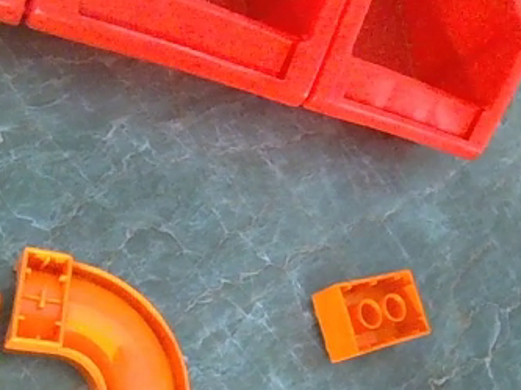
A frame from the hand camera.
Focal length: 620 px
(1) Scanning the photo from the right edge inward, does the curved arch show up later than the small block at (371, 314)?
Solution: yes
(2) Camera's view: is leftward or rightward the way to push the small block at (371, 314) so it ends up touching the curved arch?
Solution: leftward
